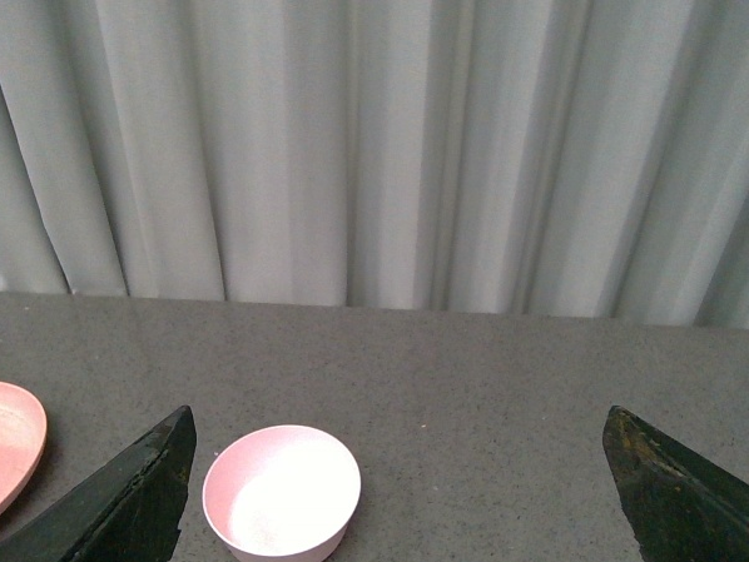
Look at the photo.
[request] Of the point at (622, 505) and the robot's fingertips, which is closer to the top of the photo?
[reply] the robot's fingertips
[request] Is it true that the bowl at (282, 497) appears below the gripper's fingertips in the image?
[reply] yes
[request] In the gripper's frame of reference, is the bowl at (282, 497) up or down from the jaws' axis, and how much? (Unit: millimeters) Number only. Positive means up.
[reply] -291
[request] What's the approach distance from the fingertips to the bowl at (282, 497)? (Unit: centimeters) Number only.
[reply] 21.5
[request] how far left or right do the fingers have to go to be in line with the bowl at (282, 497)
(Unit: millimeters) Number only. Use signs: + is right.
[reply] -66
